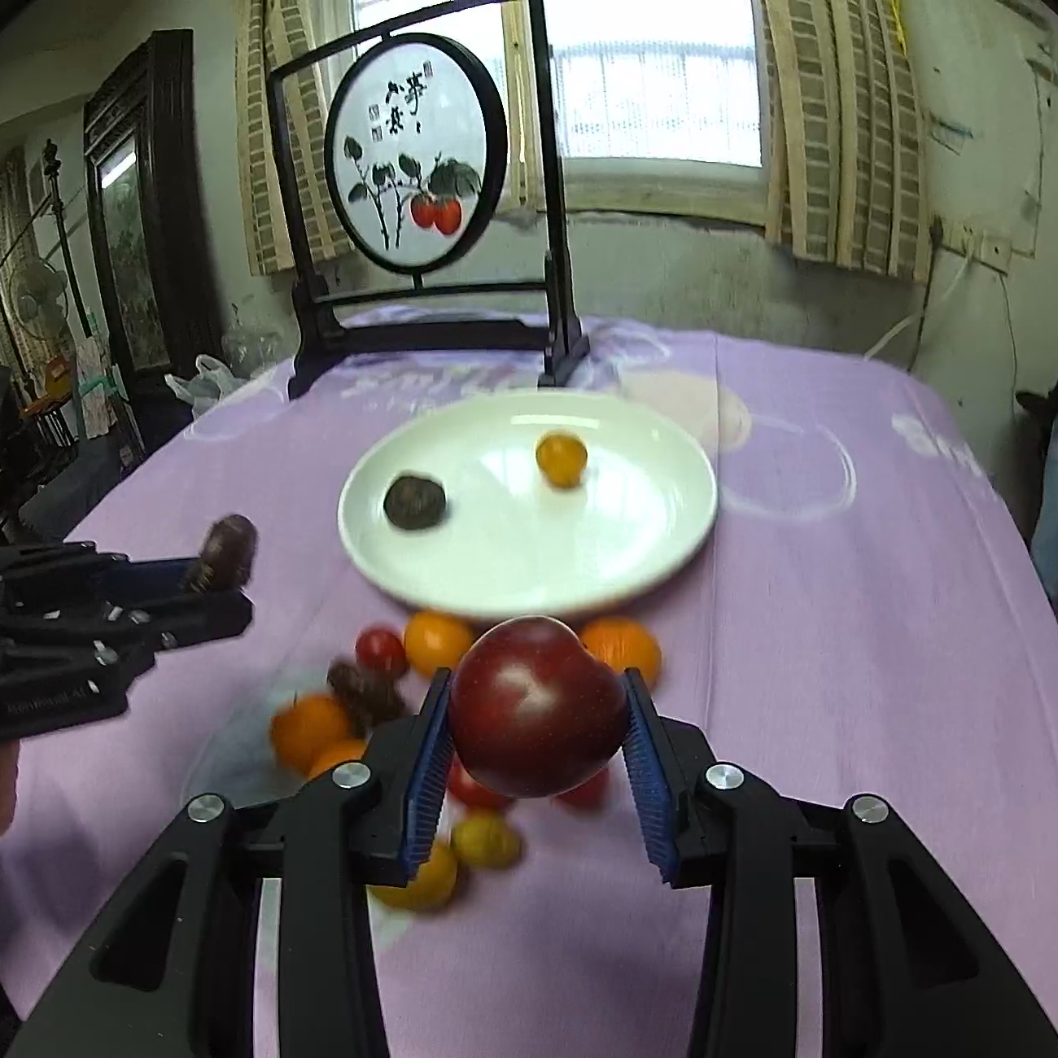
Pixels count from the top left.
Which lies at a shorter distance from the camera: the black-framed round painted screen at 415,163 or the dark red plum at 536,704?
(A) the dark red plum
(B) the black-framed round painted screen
A
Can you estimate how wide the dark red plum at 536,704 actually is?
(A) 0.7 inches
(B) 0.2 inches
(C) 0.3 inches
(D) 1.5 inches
D
